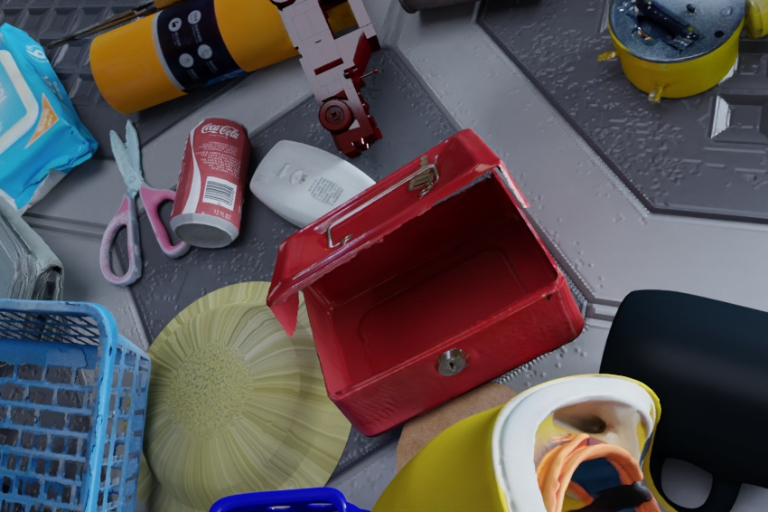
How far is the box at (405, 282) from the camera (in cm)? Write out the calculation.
Edge pixels: (287, 334), (521, 192)
Real size ≈ 17.1 cm
Size in the image = √((521 − 287)² + (334 − 192)²) = 274 px
Focal length ≈ 830 px
Depth = focal length × real size / size in the image = 830 × 17.1 / 274 = 51.8 cm
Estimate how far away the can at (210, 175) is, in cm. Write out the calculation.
Edge pixels: (225, 118), (200, 248)
Real size ≈ 10.5 cm
Size in the image = √((225 − 200)² + (248 − 118)²) = 132 px
Depth = focal length × real size / size in the image = 830 × 10.5 / 132 = 66.0 cm
